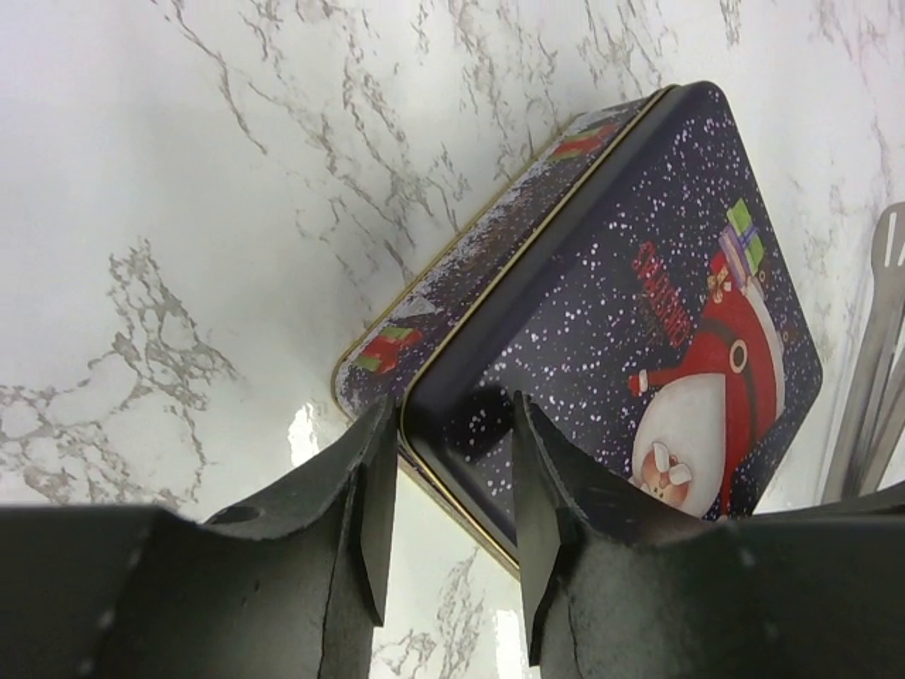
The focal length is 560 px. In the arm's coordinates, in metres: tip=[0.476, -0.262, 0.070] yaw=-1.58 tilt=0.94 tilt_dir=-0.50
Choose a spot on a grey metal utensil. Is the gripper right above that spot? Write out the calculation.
Grey metal utensil: at (884, 311)
Where the gripper would land: (454, 410)
Gap right in the image ~ 0.411 m
Gap up in the image ~ 0.017 m
Image right, in the arm's axes = (cos(yaw), sin(yaw)) = (cos(-1.58), sin(-1.58)) = (-0.009, -1.000)
Image up, in the arm's axes = (-sin(yaw), cos(yaw)) = (1.000, -0.009)
Move = gap right * image right + gap up * image up = 0.411 * (-0.009, -1.000) + 0.017 * (1.000, -0.009) = (0.013, -0.411) m
New position = tip + move = (0.476, -0.262) + (0.013, -0.411) = (0.489, -0.673) m
Distance to move = sqrt(0.013**2 + (-0.411)**2) = 0.411 m
Lined up (within 0.02 m)? 0.411 >= 0.02, so no
